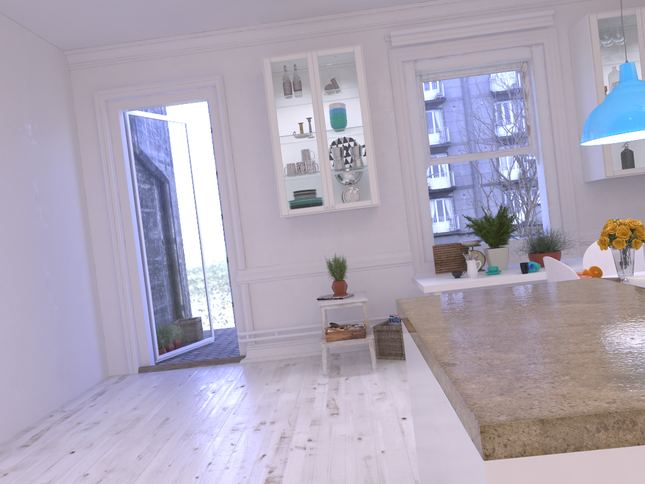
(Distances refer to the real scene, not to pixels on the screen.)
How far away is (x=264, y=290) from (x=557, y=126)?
2939 millimetres

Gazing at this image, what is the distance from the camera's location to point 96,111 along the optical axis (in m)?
4.97

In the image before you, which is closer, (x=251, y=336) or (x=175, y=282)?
(x=251, y=336)

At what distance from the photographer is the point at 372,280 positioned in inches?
195

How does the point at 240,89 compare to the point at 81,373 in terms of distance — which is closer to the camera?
the point at 81,373

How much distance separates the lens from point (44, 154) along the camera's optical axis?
4.42 meters

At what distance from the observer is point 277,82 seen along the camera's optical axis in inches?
179

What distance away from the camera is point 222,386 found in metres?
4.27

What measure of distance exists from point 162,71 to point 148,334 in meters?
2.39

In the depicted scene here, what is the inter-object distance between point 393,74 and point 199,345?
132 inches

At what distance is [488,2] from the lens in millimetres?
4825

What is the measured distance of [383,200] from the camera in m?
4.93

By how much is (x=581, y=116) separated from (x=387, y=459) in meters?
3.54

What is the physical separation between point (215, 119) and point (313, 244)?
1433mm

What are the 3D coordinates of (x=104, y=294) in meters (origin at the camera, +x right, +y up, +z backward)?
(-1.98, -0.48, -5.06)

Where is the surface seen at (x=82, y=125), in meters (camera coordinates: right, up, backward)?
(-2.16, 1.05, -5.03)

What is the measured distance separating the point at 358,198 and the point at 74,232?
2.43m

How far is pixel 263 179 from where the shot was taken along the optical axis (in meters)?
4.97

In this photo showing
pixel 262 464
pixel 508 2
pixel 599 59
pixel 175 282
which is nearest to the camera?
pixel 262 464

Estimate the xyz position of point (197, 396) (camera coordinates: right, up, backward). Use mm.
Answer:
(-911, -1122, -4071)

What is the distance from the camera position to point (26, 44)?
4.35 metres

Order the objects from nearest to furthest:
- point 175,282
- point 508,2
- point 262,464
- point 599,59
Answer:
1. point 262,464
2. point 599,59
3. point 508,2
4. point 175,282

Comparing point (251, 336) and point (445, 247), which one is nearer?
point (445, 247)
